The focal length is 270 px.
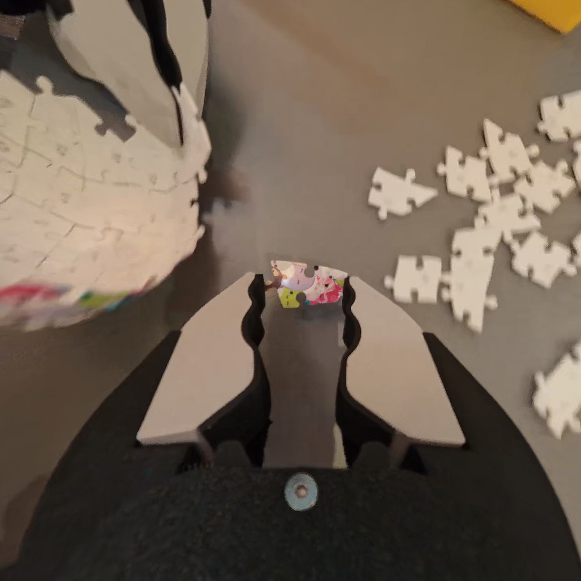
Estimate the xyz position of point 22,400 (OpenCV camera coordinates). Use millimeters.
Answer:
(-160, 66, 171)

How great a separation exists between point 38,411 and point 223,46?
25.5 cm

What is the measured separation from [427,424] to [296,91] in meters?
0.203

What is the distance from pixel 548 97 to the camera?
177 mm

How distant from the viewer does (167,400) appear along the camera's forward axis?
2.73 inches

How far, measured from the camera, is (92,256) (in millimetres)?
160

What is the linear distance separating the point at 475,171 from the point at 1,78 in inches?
10.02

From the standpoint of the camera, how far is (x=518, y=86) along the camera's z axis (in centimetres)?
17.9

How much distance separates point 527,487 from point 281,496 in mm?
48

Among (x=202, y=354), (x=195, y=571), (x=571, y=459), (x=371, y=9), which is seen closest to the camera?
(x=195, y=571)

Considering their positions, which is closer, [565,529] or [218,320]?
[565,529]

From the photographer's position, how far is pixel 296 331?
6.70 inches

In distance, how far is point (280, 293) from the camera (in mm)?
143

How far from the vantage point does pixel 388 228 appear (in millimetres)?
174

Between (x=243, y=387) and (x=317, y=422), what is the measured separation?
0.112 m

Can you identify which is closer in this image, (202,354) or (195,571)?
(195,571)

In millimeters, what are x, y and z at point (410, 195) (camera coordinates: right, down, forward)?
(76, -60, 172)

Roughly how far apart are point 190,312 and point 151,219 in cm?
6.0

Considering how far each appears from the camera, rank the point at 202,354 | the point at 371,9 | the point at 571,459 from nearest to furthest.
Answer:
the point at 202,354 < the point at 571,459 < the point at 371,9

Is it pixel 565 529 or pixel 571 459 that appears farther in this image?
pixel 571 459

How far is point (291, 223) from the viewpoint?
17.6cm

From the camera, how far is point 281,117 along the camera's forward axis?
18.2 centimetres

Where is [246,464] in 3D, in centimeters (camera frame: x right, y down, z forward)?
(-0.9, 3.6, 5.5)
